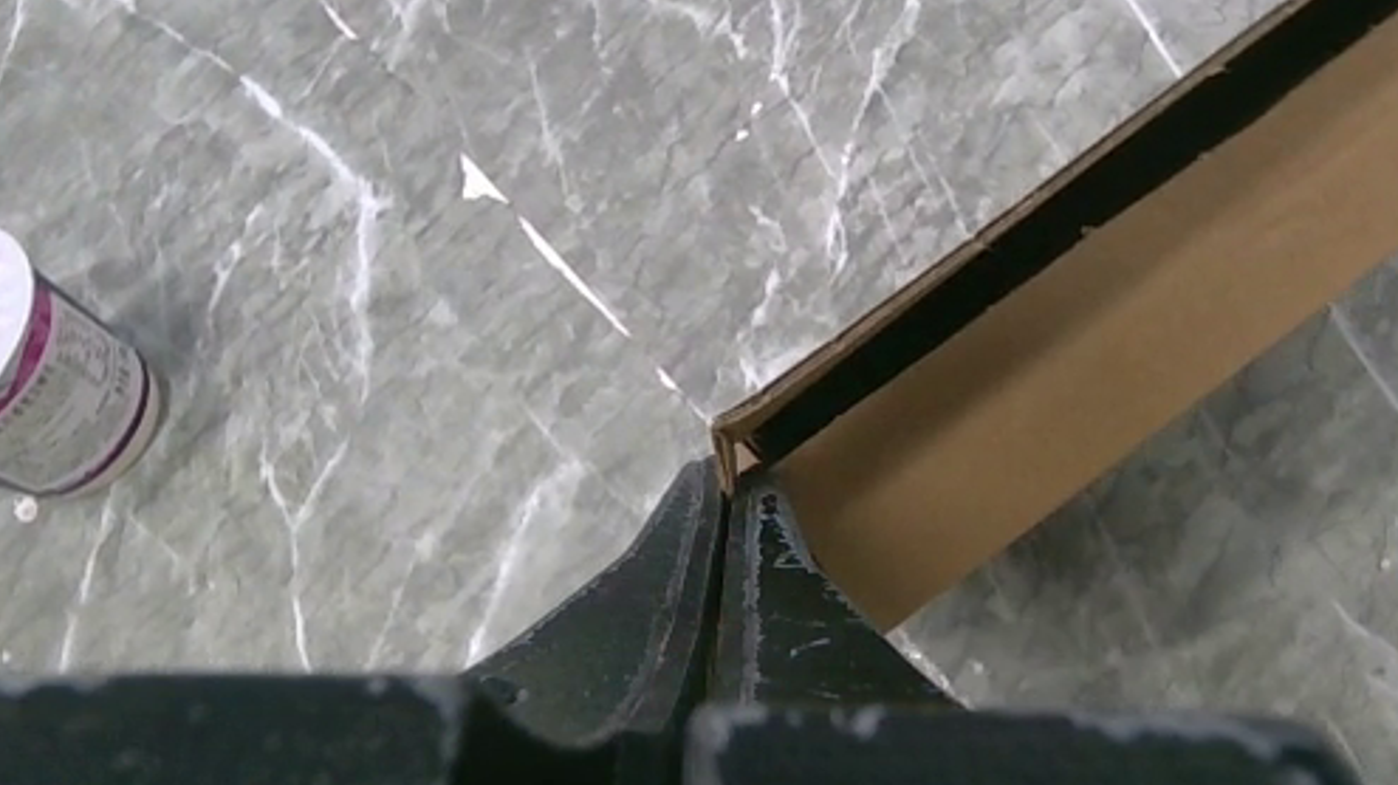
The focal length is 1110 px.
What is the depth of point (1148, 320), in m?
0.158
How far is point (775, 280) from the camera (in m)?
0.321
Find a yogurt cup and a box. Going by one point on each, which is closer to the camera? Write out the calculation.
Yogurt cup: pixel (9, 388), depth ≈ 29.4 cm
Box: pixel (995, 385), depth ≈ 15.7 cm
Depths: 15.7 < 29.4
Closer to the camera: box
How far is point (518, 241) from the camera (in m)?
0.350
